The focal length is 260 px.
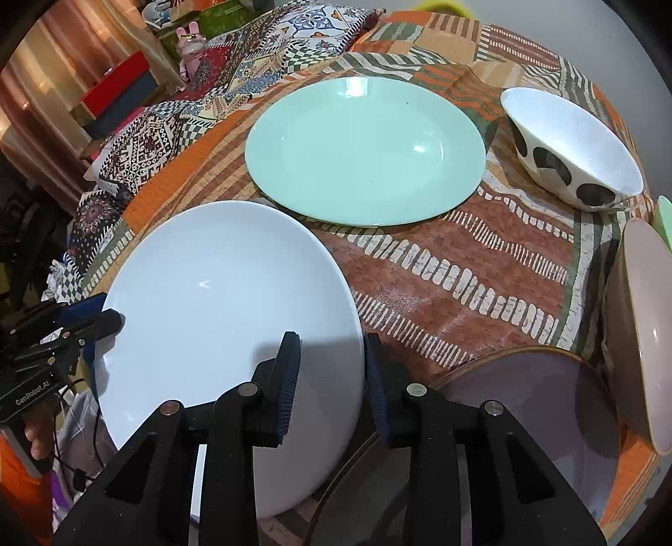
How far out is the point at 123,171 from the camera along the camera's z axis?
40.3 cm

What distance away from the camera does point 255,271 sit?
0.467ft

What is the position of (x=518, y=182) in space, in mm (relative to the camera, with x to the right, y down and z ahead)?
(140, -71, 143)

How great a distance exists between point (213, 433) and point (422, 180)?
0.174 meters

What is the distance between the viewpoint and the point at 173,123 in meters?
0.397

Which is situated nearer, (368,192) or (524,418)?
(524,418)

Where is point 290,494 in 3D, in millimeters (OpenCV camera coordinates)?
(-18, 102, 91)

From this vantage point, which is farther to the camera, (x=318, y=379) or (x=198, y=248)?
(x=198, y=248)

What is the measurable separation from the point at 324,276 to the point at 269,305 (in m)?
0.035

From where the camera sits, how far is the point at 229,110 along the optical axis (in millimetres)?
372

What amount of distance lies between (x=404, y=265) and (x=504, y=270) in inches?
2.31

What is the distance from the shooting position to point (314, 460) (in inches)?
3.85

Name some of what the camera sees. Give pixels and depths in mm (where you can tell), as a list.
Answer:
- large white plate [227, 311]: 144 mm
- pink bunny toy [191, 51]
- pink bowl [643, 328]
- red box [114, 88]
- mint green plate [366, 151]: 174 mm
- dark purple plate [538, 420]

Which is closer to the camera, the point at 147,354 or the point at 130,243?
the point at 147,354

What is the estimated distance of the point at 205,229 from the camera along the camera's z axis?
6.04 inches

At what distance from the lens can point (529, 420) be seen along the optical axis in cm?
7.6

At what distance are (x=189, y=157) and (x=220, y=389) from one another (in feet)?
0.782

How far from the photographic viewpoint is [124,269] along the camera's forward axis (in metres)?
0.153
